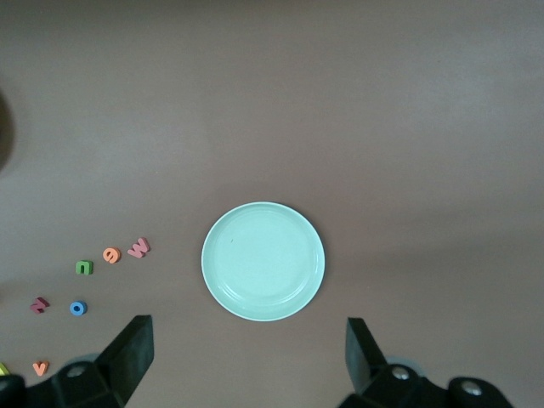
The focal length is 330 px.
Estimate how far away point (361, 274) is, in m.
0.549
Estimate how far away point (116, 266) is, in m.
0.565
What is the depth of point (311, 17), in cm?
50.1
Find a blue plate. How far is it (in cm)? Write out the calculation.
Position in the image: (263, 254)
Edge pixels: (201, 261), (324, 261)
Size in the image = 324 - 201 = 123 px
Real size ≈ 19.8 cm
Distance = focal length * real size / size in the image = 330 * 19.8 / 123 = 53.1 cm
